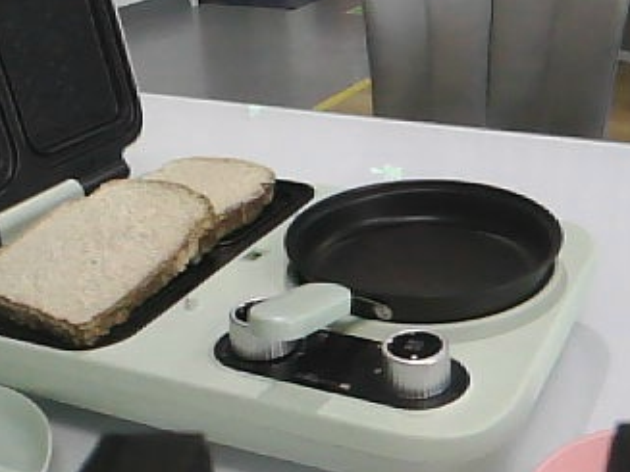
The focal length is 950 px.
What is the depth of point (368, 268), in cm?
56.4
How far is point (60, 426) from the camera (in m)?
0.526
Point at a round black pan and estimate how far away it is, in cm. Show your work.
Position in the image: (428, 249)
Endpoints: (288, 251), (557, 251)
Size in the image = 557 - 288 = 269 px
Real size ≈ 15.6 cm
Depth = focal length * real size / size in the image = 950 * 15.6 / 269 = 55.1 cm
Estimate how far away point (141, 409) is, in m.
0.482
